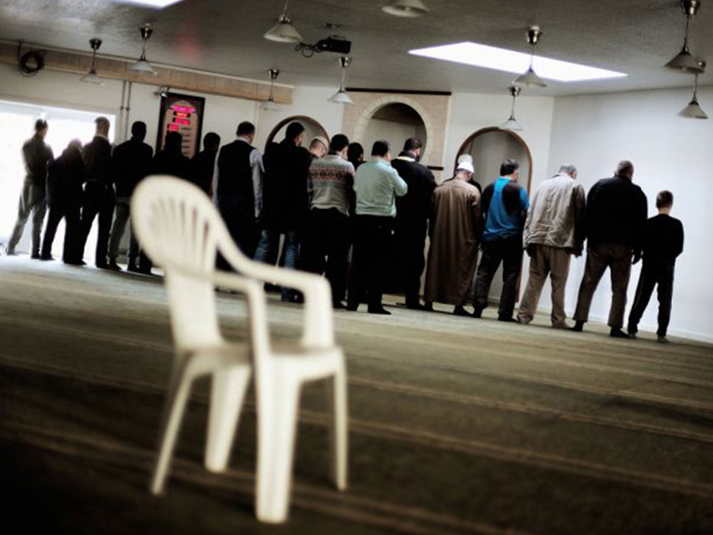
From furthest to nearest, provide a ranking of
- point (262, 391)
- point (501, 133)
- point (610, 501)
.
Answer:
point (501, 133)
point (610, 501)
point (262, 391)

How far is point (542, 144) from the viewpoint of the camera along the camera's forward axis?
12.8 meters

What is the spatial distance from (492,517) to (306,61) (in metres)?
10.4

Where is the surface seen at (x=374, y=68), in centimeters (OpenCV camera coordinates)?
(24, -262, 1217)

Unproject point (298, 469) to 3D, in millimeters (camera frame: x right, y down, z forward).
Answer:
(-168, 588, 2689)

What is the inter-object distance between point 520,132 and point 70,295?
788 centimetres

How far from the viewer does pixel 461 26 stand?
9.12 meters

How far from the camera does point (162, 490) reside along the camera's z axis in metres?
2.29

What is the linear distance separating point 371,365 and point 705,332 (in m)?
7.06

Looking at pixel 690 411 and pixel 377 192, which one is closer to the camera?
pixel 690 411

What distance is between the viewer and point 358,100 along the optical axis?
45.6 ft

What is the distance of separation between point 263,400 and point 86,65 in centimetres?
1271

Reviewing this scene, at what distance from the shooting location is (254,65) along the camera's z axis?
13186mm

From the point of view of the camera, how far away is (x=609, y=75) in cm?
1087

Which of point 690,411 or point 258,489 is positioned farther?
point 690,411

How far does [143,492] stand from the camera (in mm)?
2274

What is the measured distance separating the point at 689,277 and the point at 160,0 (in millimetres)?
6784

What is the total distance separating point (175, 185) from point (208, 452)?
0.74 metres

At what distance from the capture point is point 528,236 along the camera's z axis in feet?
29.9

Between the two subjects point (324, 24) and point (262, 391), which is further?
point (324, 24)

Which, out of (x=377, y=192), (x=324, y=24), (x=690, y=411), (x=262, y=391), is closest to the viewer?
(x=262, y=391)

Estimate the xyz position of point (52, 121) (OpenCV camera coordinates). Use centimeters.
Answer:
(-466, -223, 1414)

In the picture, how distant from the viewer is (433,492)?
262 cm
